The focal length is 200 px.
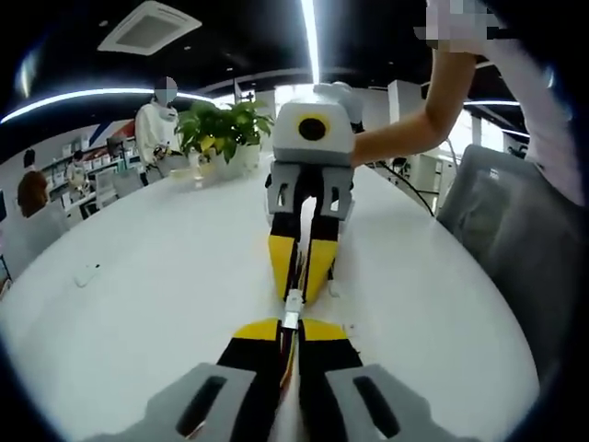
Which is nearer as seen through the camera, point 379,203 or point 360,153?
point 360,153

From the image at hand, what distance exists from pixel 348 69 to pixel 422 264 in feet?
17.290

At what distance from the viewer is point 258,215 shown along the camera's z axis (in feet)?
1.138

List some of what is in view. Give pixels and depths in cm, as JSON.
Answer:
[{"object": "white table", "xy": [138, 295], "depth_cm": 16.2}]

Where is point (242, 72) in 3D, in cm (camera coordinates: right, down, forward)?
(-130.9, -397.9, 366.9)

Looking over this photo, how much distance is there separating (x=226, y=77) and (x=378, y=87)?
4206mm

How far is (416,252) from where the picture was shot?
0.215 meters

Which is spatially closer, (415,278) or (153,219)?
(415,278)

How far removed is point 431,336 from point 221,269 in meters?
0.224

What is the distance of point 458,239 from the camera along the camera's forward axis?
23.9cm

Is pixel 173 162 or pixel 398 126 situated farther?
pixel 173 162

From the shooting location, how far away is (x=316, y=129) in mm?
151

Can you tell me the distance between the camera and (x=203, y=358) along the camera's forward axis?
110 mm

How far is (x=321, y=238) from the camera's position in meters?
0.152

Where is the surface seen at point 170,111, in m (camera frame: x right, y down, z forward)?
(-0.969, -0.913, 1.100)

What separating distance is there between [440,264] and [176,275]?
0.323 meters

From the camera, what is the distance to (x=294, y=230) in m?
0.157

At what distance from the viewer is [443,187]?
280.1 centimetres
